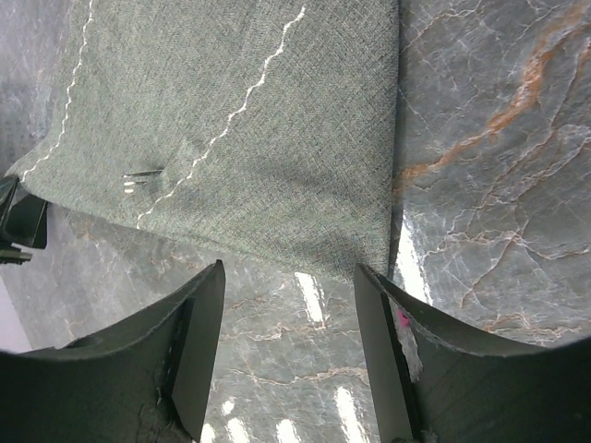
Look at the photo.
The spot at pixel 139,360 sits 3 inches from the camera.
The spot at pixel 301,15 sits 7 inches from the camera.
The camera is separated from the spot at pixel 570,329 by 6 inches.
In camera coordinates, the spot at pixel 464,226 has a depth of 7 inches.
